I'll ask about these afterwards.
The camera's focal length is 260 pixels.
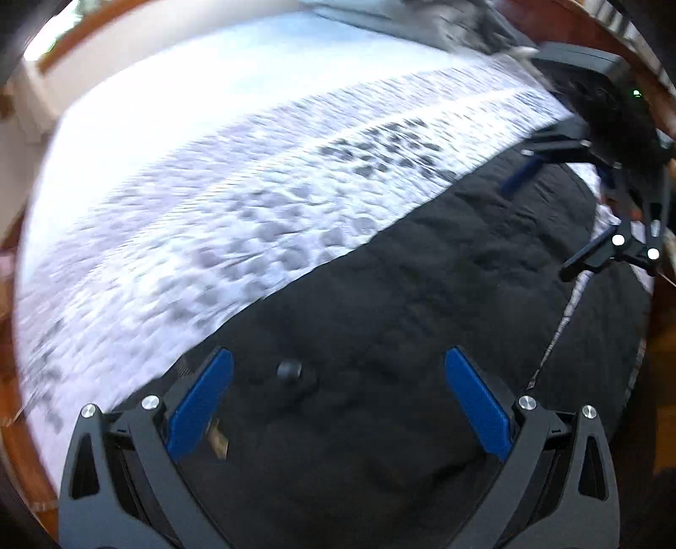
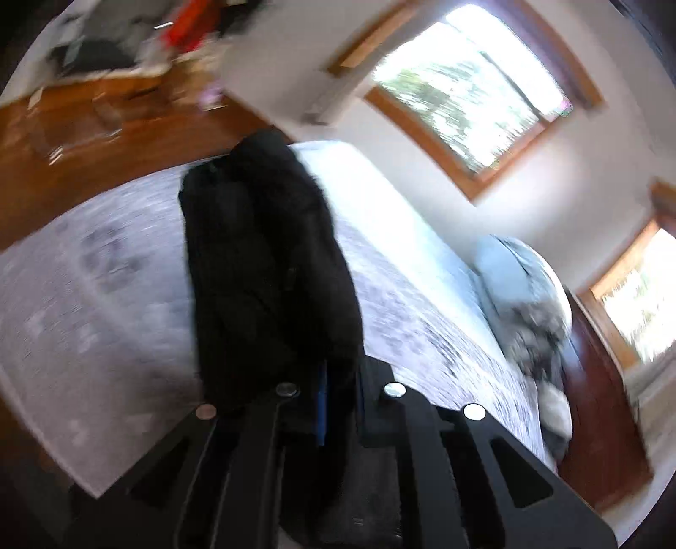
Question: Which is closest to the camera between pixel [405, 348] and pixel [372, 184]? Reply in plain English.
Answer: It's pixel [405, 348].

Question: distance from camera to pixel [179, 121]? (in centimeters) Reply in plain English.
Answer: Roughly 135.7 cm.

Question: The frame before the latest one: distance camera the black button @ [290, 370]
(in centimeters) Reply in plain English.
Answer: That's 16.8 cm.

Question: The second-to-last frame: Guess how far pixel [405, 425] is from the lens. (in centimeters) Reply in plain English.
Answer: Maybe 15.2 cm.

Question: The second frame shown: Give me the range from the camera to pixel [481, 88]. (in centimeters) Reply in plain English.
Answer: Depth: 136.8 cm.

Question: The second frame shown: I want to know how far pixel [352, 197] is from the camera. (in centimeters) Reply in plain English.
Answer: That's 90.1 cm.

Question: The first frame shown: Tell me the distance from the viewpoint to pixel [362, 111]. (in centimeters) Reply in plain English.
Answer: Pixel [362, 111] sits about 36.3 cm away.

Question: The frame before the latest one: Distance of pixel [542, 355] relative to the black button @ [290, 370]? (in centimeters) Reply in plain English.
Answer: 22.6 cm or so.

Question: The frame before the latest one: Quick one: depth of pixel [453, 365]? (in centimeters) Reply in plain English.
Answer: Looks like 10.2 cm.

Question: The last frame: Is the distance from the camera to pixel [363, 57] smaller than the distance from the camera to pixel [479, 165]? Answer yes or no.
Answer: Yes

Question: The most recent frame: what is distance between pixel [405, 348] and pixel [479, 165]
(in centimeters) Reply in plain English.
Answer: Looks like 183.7 cm.

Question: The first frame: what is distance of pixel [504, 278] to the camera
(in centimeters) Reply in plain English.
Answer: Its depth is about 21.0 cm.

